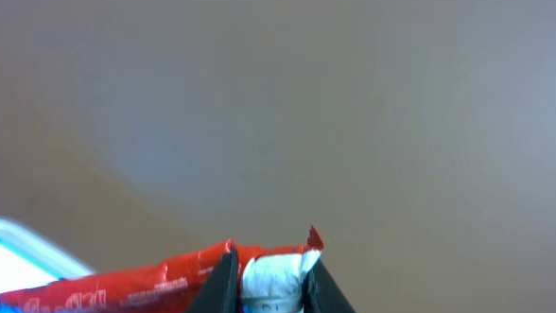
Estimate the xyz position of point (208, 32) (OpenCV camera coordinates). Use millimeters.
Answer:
(-43, -76, 185)

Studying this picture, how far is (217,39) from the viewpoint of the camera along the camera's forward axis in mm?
187

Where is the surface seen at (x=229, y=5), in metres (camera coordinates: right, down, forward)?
(-0.029, -0.091, 0.183)

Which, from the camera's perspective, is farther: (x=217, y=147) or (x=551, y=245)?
(x=551, y=245)

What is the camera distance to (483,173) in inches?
9.41

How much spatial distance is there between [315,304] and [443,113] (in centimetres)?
19.9

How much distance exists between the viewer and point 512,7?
204 mm

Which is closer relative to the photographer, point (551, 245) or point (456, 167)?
point (456, 167)

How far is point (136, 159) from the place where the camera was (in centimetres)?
20.3

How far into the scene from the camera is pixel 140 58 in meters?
0.185

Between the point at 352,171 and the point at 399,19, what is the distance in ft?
0.347

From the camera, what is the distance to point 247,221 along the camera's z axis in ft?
0.743

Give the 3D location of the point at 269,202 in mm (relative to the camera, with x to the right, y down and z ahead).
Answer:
(-7, 34, 224)

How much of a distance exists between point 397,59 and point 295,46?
69mm

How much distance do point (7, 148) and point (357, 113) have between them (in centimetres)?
23.0

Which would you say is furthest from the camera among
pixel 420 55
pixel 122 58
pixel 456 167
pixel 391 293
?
pixel 391 293

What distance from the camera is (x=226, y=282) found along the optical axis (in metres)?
0.072

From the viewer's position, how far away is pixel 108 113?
0.630 ft

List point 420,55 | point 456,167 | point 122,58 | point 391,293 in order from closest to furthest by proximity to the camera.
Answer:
point 122,58
point 420,55
point 456,167
point 391,293

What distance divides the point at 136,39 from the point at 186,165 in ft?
0.276

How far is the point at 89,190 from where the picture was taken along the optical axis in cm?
20.4

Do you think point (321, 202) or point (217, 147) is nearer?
point (217, 147)

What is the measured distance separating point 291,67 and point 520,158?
0.193 meters
